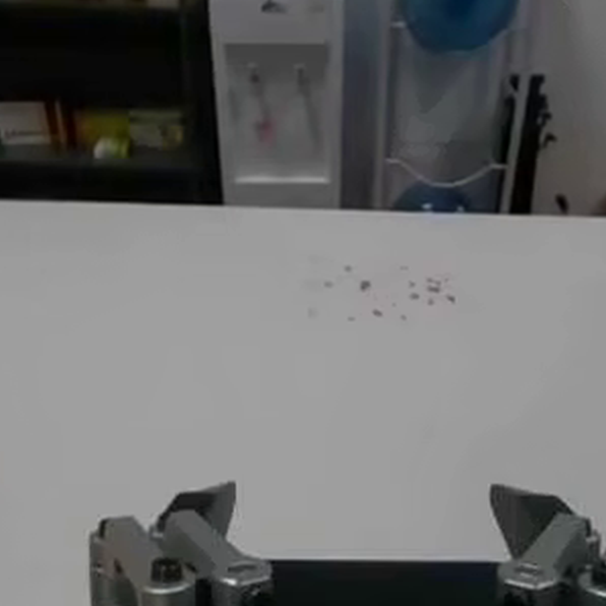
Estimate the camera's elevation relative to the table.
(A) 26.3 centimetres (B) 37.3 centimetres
(A) 26.3 centimetres
